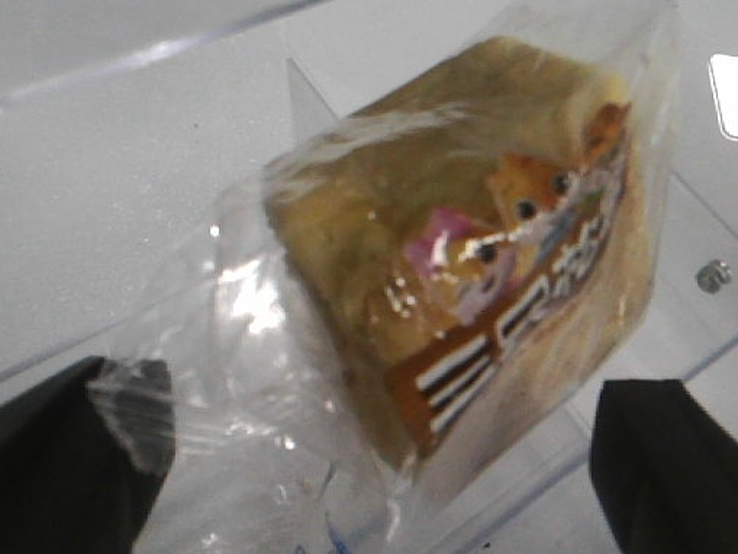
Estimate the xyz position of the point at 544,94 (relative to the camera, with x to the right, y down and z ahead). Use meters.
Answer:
(0.029, -0.030, 0.115)

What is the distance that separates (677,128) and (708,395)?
0.149 m

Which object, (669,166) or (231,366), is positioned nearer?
(231,366)

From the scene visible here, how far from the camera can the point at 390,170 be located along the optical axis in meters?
0.113

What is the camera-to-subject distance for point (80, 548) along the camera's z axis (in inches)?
3.06

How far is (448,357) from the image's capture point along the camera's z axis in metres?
0.106

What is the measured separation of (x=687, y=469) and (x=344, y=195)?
0.064m

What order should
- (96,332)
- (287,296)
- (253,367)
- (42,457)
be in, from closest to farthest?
(42,457), (287,296), (253,367), (96,332)

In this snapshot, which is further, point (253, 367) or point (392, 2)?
point (392, 2)

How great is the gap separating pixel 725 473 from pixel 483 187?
0.049 meters

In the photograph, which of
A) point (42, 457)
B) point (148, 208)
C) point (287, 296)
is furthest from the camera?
point (148, 208)

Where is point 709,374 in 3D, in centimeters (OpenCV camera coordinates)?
(14.9, 4.3, 30.8)

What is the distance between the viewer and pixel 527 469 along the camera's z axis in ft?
0.915

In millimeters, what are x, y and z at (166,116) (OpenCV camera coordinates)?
(-95, -75, 335)

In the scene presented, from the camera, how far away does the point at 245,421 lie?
0.523 feet

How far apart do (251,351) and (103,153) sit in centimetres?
19.7

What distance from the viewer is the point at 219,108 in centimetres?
34.2

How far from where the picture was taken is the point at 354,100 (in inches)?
14.03

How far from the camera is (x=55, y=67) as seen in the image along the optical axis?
0.344 m

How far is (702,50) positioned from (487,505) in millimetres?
298

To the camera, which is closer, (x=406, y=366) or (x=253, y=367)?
(x=406, y=366)

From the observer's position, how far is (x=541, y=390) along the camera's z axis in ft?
0.475
